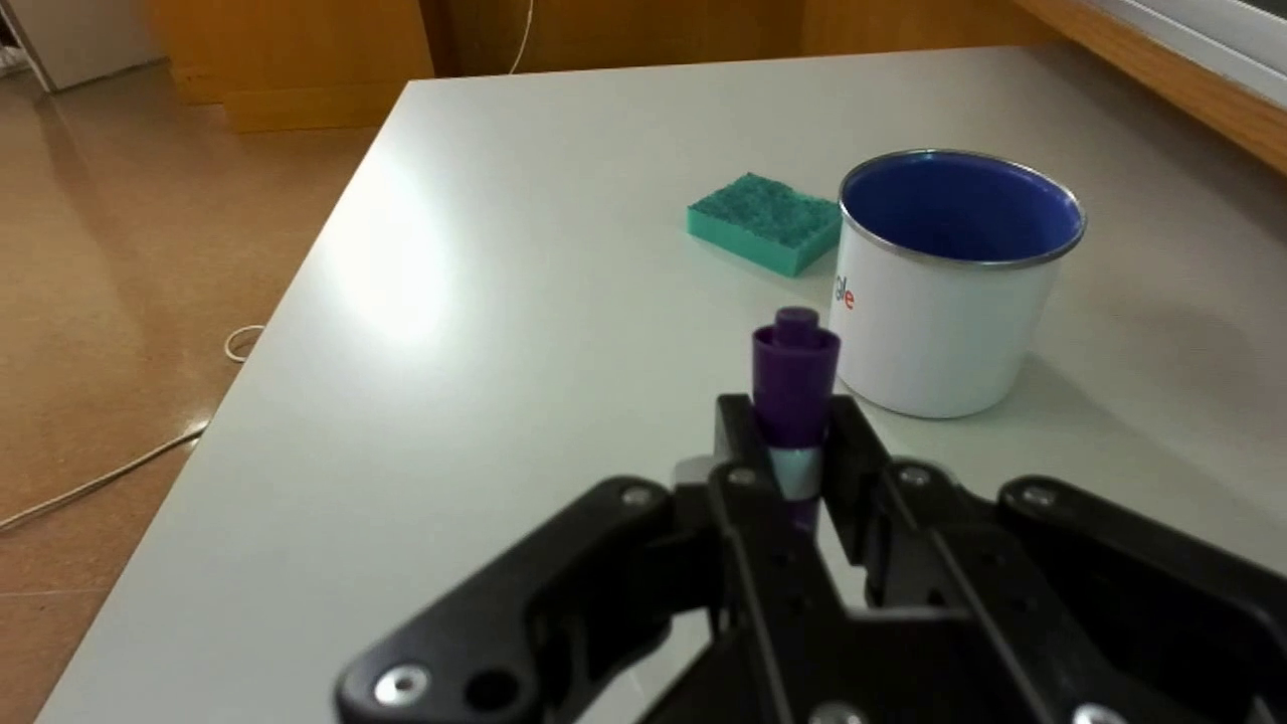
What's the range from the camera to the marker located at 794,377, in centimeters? 15.4cm.
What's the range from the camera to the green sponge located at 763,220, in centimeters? 45.7cm.
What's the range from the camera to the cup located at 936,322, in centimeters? 30.9cm.
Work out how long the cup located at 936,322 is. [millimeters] 130mm.
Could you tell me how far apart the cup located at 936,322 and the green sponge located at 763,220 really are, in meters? 0.171m.
